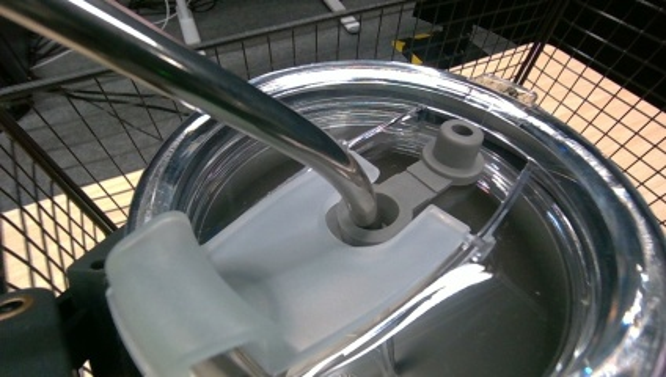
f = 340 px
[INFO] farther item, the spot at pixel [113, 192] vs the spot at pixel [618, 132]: spot at pixel [618, 132]
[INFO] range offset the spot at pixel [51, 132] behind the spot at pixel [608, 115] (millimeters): 789
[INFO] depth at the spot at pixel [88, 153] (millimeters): 1163
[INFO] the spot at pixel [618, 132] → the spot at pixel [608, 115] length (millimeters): 26
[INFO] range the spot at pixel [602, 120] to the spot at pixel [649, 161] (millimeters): 65
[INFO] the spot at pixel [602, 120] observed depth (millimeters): 398
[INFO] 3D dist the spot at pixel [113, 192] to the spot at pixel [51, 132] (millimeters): 1209
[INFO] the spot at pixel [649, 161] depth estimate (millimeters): 365
